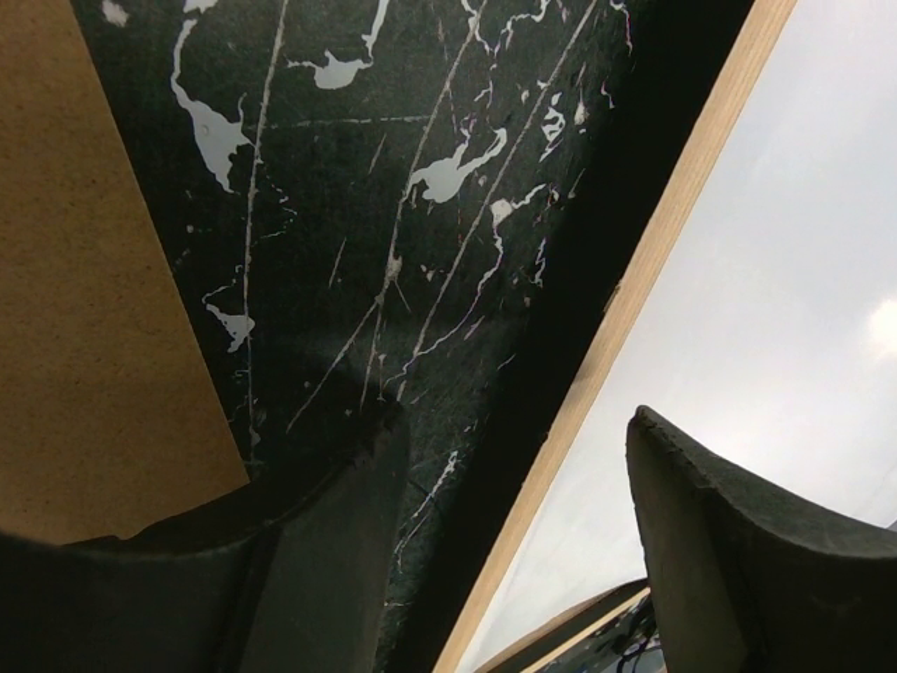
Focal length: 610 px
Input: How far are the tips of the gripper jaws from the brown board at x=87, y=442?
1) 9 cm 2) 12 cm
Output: 1
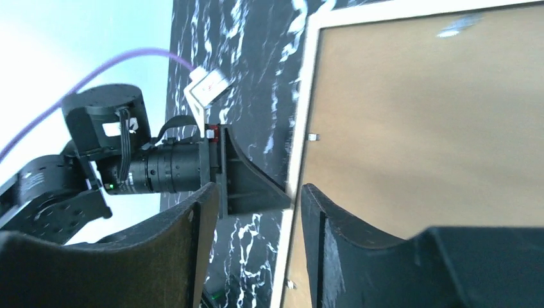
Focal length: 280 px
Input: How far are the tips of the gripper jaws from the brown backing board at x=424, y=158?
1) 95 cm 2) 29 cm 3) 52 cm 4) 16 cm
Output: 4
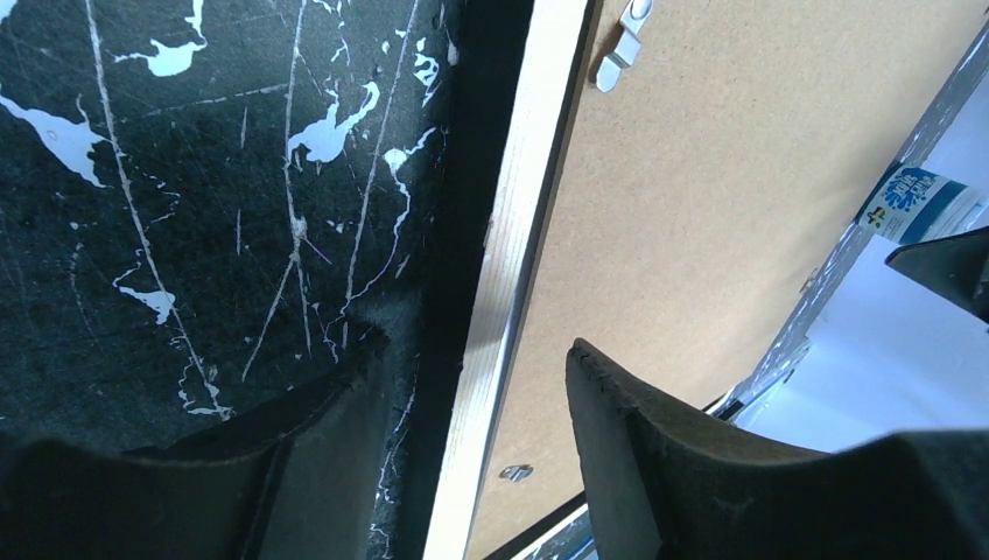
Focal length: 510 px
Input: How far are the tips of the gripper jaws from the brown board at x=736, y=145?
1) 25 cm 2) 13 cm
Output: 2
